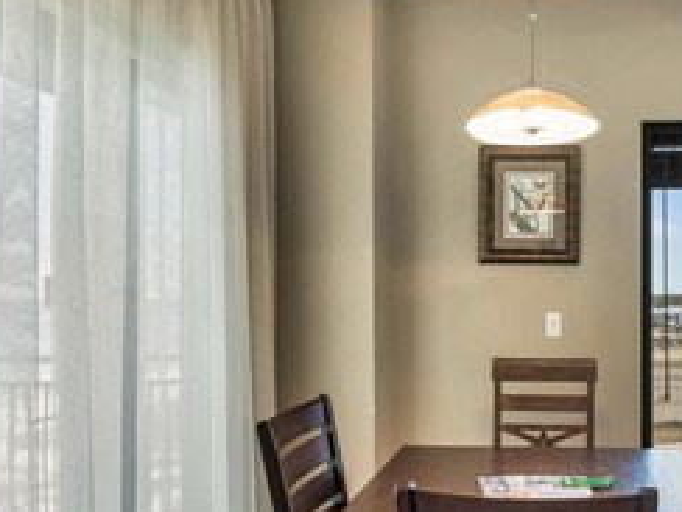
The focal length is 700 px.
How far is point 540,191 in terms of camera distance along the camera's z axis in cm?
320

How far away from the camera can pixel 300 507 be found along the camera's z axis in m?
1.97

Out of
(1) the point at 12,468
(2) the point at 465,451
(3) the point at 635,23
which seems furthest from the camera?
(3) the point at 635,23

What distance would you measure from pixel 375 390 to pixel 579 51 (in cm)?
184

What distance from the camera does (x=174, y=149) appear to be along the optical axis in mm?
2613

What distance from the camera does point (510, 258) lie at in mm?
3229

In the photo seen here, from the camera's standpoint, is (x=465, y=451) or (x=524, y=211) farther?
(x=524, y=211)

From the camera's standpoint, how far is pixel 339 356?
3.16 m

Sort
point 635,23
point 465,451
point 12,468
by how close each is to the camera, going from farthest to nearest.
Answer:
point 635,23 → point 465,451 → point 12,468

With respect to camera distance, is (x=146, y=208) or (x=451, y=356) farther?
(x=451, y=356)

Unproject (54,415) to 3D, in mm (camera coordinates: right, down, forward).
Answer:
(-665, 408, 2005)

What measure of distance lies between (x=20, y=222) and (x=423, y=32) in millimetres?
2137

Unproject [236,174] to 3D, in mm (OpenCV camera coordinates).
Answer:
(-340, -298, 2894)

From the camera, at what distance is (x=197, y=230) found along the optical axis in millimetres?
2702

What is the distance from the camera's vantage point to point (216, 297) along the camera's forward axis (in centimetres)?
274

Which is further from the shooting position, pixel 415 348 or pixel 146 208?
pixel 415 348

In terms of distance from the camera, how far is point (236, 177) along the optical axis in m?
2.89

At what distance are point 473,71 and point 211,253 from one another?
152 centimetres

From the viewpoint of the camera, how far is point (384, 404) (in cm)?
321

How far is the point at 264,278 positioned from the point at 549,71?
161 cm

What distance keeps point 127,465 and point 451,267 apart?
1.62 metres

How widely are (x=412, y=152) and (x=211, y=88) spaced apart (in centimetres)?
103

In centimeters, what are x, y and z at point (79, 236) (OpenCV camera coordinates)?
(-62, -4, 209)
